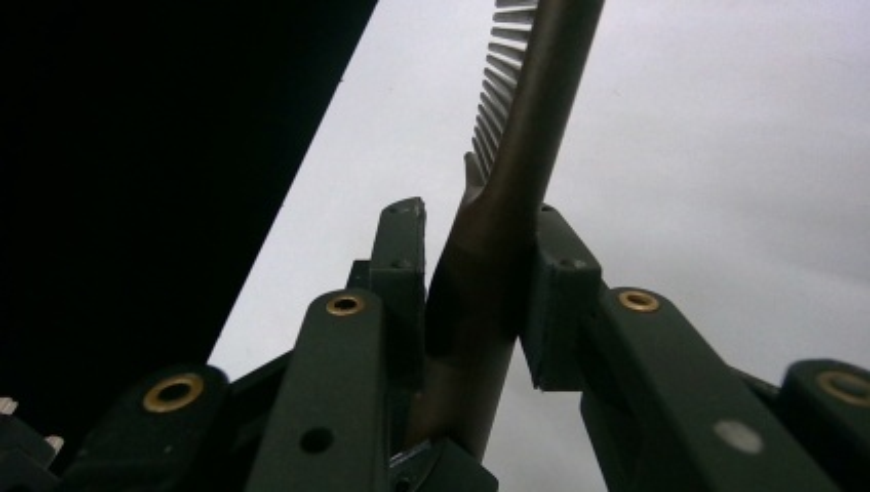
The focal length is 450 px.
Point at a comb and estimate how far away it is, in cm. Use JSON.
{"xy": [544, 29], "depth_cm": 7.4}
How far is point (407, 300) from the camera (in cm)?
8.0
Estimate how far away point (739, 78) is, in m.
0.188
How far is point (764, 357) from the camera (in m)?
0.153
